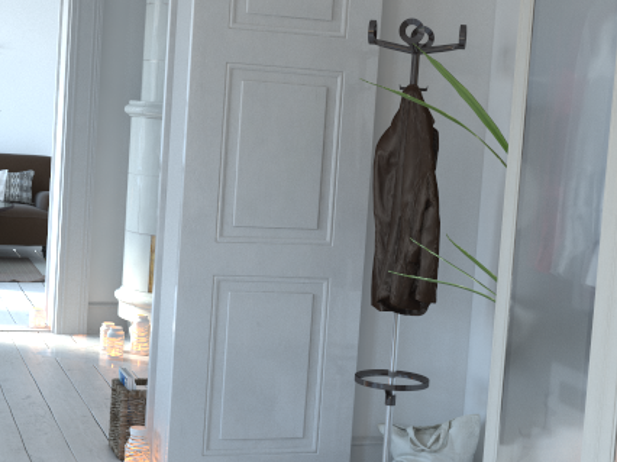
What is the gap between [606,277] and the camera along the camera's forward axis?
8.32 feet

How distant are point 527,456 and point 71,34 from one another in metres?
3.57

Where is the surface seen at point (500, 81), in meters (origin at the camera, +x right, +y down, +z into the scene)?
(0.69, -0.54, 4.62)

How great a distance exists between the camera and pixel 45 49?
11.0m

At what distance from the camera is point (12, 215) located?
10163mm

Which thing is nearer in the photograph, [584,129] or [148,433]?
[148,433]

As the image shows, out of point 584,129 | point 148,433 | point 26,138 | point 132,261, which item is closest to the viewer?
point 148,433

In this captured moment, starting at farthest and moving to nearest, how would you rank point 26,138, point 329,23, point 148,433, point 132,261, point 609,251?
1. point 26,138
2. point 132,261
3. point 148,433
4. point 329,23
5. point 609,251

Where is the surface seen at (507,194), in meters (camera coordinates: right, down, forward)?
(0.46, -0.08, 2.94)

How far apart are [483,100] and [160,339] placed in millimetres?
1459

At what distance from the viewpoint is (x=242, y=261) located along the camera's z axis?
438 centimetres

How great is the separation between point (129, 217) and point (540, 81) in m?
2.57

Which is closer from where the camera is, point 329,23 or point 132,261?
point 329,23

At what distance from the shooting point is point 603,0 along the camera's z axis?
5.26 meters

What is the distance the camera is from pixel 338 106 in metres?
4.43

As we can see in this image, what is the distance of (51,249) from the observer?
7.46 metres

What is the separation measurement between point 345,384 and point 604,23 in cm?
184

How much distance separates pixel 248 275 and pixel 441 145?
871 mm

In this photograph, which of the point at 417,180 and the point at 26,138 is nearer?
the point at 417,180

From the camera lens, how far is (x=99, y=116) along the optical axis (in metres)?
7.28

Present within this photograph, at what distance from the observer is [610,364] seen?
251cm

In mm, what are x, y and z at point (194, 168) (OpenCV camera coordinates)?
(-380, -208, 4294)

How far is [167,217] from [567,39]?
195 centimetres
